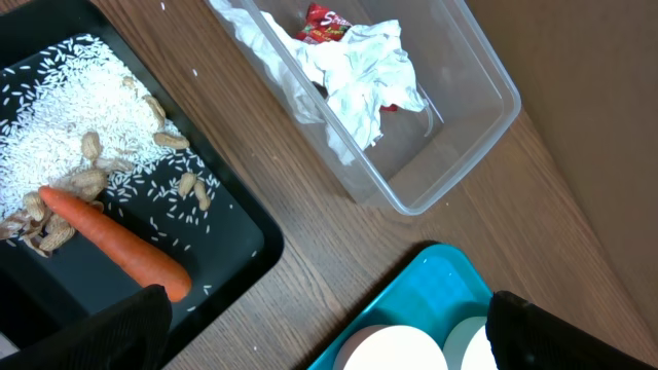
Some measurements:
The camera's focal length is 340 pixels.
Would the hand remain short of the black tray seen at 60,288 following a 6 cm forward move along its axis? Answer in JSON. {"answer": true}
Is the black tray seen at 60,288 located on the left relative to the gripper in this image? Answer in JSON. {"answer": true}
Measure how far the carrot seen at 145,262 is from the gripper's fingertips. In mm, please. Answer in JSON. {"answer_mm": 224}
